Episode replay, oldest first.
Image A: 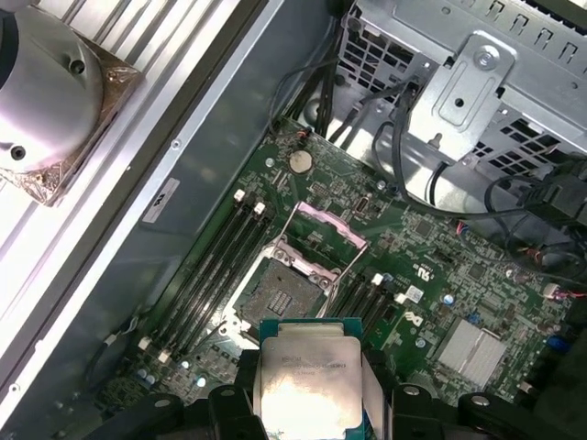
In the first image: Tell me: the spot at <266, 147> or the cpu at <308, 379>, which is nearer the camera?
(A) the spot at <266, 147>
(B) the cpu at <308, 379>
B

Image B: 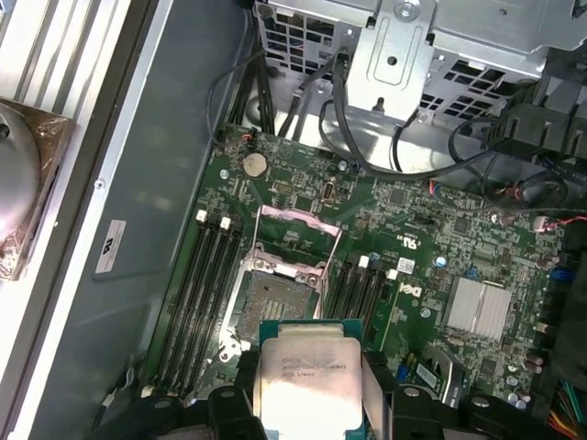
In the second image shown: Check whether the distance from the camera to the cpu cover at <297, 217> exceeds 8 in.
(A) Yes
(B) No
A

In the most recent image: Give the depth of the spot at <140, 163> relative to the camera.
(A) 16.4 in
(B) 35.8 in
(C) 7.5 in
C

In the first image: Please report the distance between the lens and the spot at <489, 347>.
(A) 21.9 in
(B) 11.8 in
B

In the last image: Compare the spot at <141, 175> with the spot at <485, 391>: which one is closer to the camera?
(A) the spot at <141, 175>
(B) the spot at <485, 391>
A

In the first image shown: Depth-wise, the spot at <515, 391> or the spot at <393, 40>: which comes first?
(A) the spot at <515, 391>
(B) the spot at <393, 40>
B

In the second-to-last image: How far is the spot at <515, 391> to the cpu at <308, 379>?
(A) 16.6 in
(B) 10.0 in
B

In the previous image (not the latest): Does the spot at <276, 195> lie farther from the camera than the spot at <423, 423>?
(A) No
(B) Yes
B

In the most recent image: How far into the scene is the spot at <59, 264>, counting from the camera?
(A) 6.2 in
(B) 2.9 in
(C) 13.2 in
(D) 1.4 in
A

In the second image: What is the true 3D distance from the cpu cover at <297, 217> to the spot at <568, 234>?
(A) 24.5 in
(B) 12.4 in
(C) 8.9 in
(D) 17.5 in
C

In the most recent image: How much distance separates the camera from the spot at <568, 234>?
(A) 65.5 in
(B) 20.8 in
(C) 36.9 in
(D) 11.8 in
D

